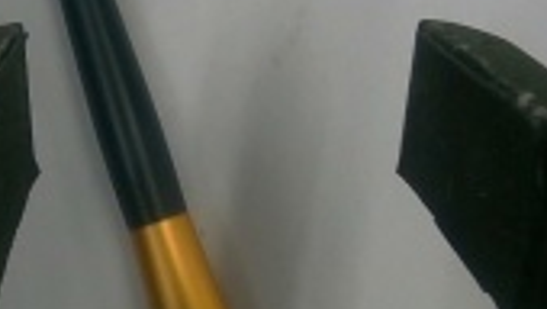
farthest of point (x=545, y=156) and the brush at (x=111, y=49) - the brush at (x=111, y=49)
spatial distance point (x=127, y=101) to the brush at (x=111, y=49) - 1.1 centimeters
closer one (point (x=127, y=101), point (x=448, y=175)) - point (x=448, y=175)
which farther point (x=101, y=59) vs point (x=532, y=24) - point (x=532, y=24)
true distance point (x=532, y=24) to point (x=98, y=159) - 9.9 centimeters
